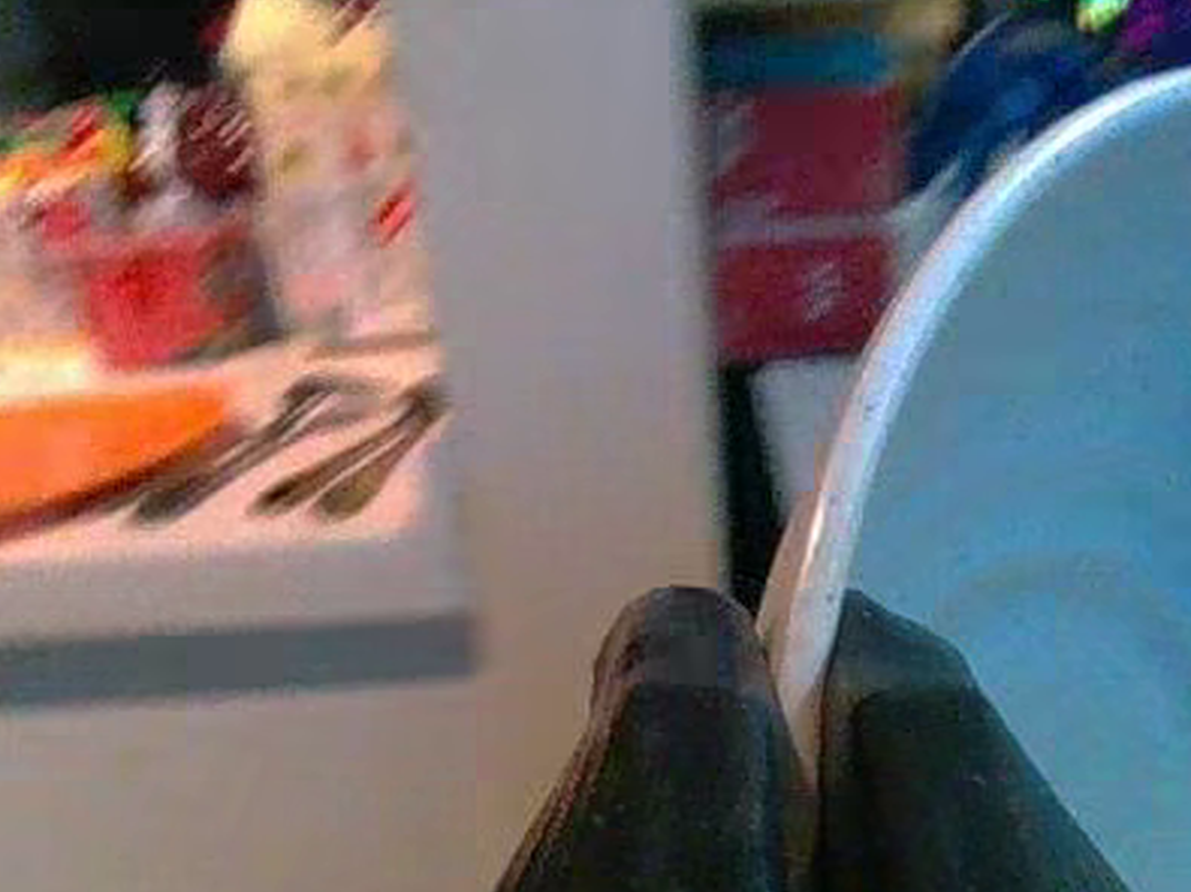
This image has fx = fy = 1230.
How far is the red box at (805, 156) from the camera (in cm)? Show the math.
Real span ~ 9.6 cm
Edges: (802, 89), (809, 216)
Apparent span = sqrt((809 - 802)**2 + (216 - 89)**2) = 127 px
Distance from the camera = focal length * real span / apparent span = 1230 * 9.6 / 127 = 93.0 cm
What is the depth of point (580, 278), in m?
0.417
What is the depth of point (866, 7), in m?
1.000
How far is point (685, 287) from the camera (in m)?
0.418
